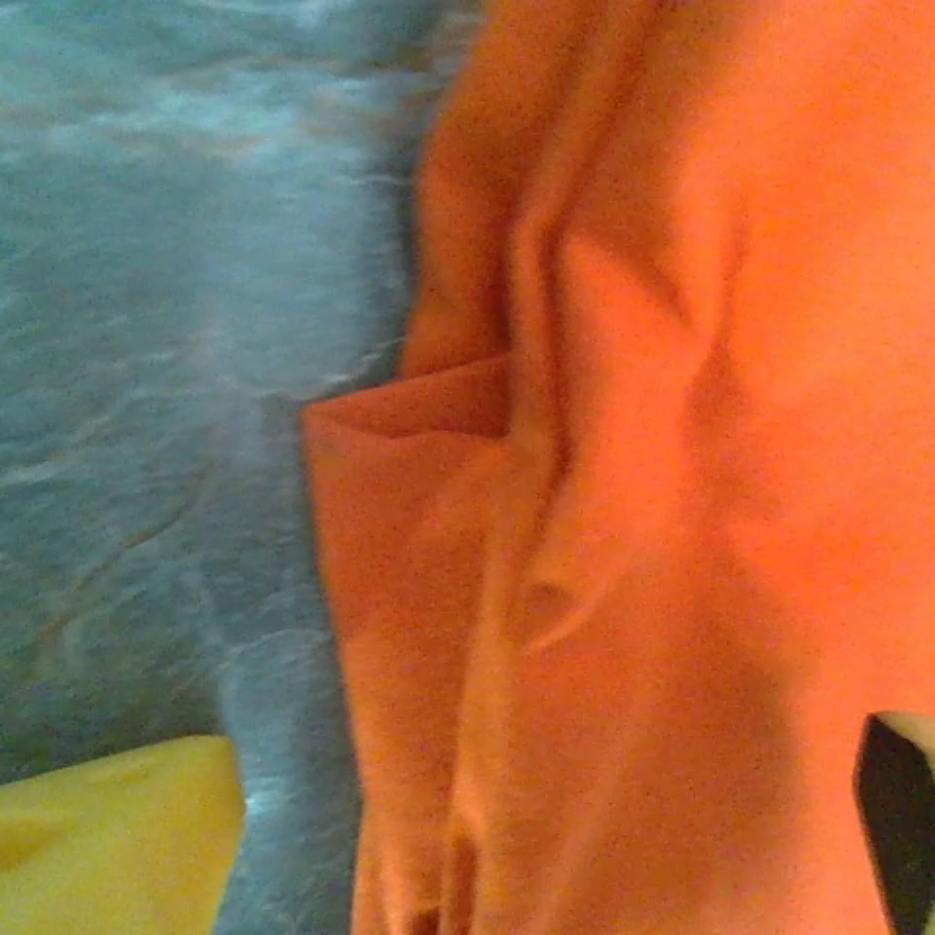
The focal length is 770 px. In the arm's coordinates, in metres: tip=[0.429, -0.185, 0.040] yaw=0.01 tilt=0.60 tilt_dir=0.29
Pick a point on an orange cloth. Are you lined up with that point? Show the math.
Orange cloth: at (768, 439)
Going straight down, the gripper lands at: (500, 708)
Offset right in the image ~ 0.051 m
Offset up in the image ~ 0.029 m
Image right, in the arm's axes = (cos(yaw), sin(yaw)) = (cos(0.01), sin(0.01)) = (1.000, 0.010)
Image up, in the arm's axes = (-sin(yaw), cos(yaw)) = (-0.010, 1.000)
Move = offset right * image right + offset up * image up = 0.051 * (1.000, 0.010) + 0.029 * (-0.010, 1.000) = (0.051, 0.030) m
New position = tip + move = (0.429, -0.185) + (0.051, 0.030) = (0.480, -0.155) m
Length of the move = sqrt(0.051**2 + 0.030**2) = 0.059 m
Lined up (within 0.02 m)? 0.059 >= 0.02, so no
